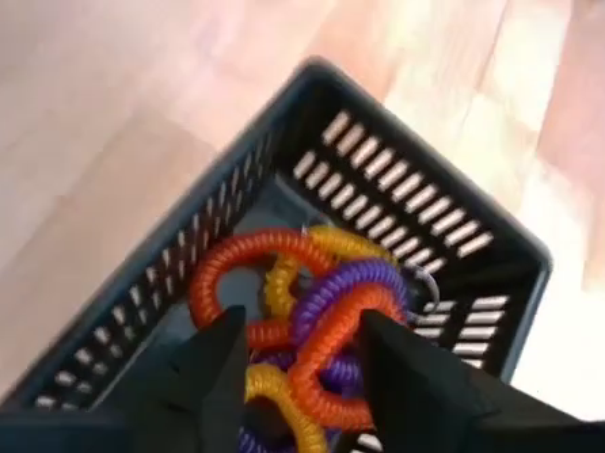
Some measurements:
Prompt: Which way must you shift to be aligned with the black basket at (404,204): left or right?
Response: right

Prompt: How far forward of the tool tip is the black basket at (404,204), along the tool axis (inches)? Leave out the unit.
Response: 2.7

